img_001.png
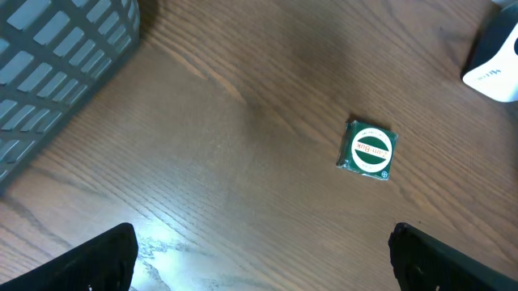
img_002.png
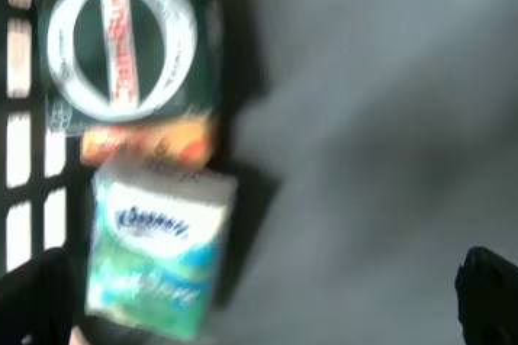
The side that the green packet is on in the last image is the left.
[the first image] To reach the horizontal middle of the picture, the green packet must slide left.
